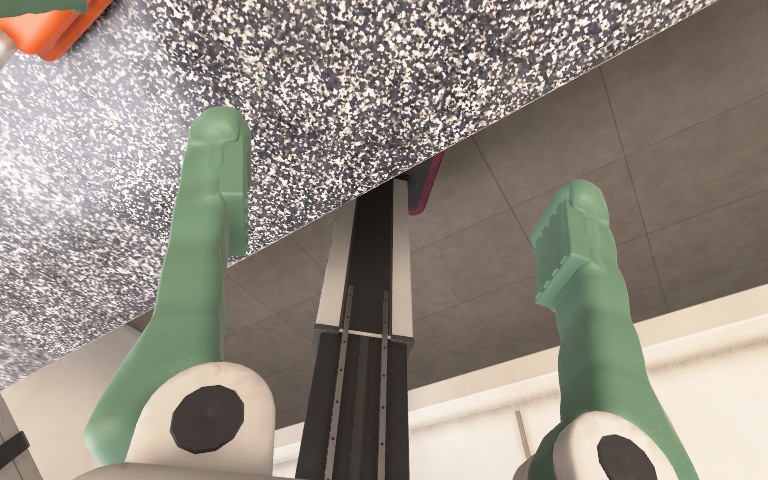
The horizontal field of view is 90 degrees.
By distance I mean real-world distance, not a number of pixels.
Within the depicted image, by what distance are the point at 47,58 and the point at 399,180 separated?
937 millimetres

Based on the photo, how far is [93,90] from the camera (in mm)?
439

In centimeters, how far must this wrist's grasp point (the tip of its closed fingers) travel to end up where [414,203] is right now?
120.7

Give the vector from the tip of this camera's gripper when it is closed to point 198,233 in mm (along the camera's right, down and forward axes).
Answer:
(-47, 19, -51)

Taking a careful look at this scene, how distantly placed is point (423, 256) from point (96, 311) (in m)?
1.327

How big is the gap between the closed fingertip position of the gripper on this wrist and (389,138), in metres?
0.349

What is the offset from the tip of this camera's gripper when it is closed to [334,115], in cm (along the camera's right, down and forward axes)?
(-6.4, -12.4, 31.7)

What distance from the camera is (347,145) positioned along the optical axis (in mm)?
476

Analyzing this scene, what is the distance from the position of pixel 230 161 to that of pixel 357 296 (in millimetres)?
761

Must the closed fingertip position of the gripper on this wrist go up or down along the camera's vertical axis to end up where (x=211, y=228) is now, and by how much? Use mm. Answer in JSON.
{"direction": "down", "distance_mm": 18}

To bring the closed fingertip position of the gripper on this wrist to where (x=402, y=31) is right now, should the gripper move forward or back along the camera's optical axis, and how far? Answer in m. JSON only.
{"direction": "forward", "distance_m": 0.258}

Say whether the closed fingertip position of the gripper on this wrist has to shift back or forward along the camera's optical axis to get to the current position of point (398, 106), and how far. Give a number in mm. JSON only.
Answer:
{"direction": "forward", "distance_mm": 308}

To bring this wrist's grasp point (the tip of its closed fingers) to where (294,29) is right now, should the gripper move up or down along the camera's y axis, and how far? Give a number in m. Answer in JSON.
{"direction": "up", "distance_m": 0.193}

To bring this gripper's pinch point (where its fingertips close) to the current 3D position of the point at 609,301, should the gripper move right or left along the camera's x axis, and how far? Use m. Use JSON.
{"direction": "right", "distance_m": 0.048}

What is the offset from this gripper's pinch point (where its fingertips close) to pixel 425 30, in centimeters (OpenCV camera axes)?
(3.5, -19.0, 25.7)

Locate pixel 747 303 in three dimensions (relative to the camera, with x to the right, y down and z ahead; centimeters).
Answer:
(64.9, 11.3, 69.3)

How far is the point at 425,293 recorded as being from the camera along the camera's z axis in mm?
1994

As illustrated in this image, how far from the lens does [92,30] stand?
398mm

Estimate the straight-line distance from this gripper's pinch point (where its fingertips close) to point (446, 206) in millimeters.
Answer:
1526

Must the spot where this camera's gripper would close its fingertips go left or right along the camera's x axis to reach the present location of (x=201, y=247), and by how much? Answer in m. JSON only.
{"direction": "left", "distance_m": 0.045}
